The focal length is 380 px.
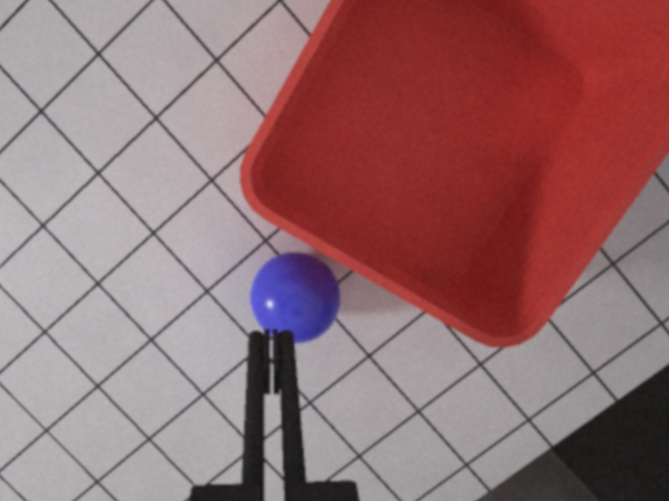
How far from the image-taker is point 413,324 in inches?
8.62

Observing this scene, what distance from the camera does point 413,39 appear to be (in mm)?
184

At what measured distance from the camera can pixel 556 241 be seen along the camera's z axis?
0.549ft

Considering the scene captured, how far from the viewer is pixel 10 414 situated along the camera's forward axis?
202 millimetres

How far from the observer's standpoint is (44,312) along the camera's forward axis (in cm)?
19.2

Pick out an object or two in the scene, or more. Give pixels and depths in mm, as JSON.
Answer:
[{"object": "bin", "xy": [481, 100], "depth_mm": 195}, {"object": "ball", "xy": [295, 295], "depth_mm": 164}]

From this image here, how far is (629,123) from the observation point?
0.543 ft

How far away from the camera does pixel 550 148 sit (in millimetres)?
203
